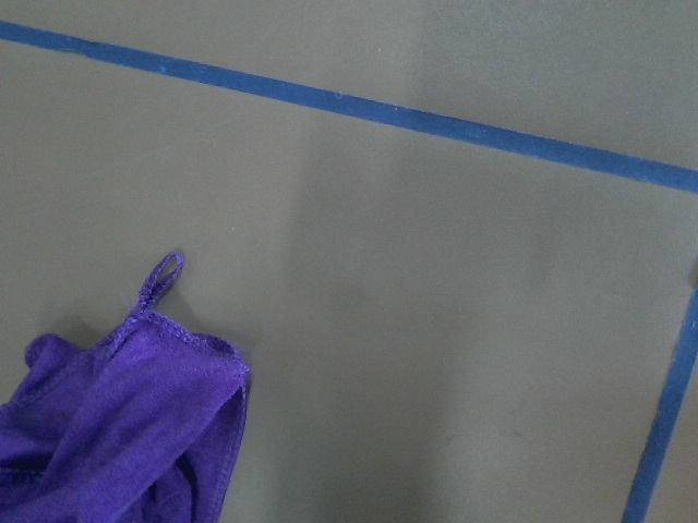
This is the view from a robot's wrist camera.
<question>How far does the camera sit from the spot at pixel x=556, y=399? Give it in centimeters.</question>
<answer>24.7</answer>
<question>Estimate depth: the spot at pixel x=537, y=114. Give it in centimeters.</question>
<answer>24.3</answer>
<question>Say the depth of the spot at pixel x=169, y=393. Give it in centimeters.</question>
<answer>24.0</answer>
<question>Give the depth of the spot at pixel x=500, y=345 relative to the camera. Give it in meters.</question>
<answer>0.250</answer>
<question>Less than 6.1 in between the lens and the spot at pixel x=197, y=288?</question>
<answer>nope</answer>
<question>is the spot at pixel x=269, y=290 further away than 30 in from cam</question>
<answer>nope</answer>
